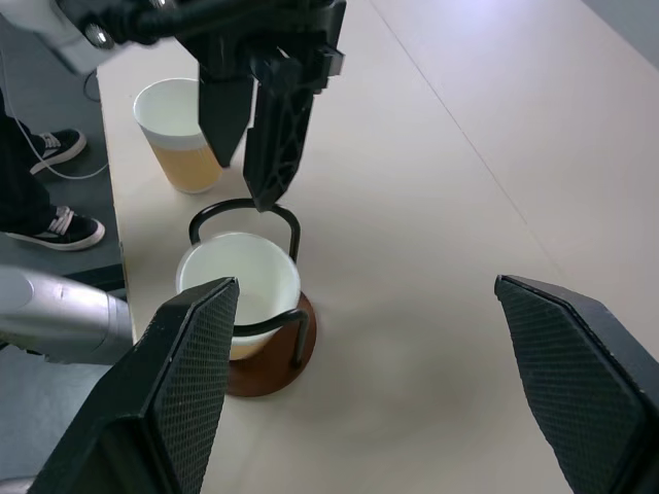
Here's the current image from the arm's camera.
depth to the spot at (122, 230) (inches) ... 15
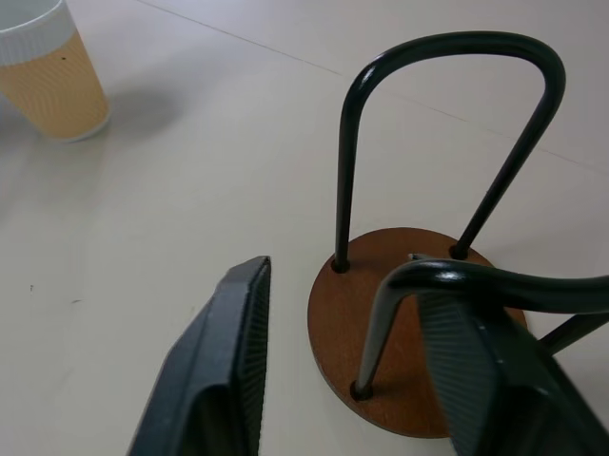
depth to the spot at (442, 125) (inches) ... 11
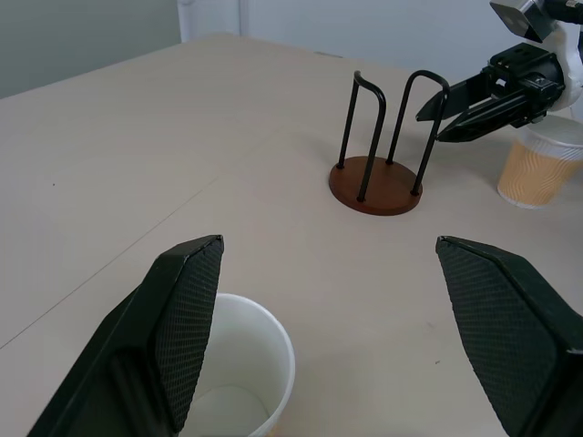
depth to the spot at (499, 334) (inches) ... 3
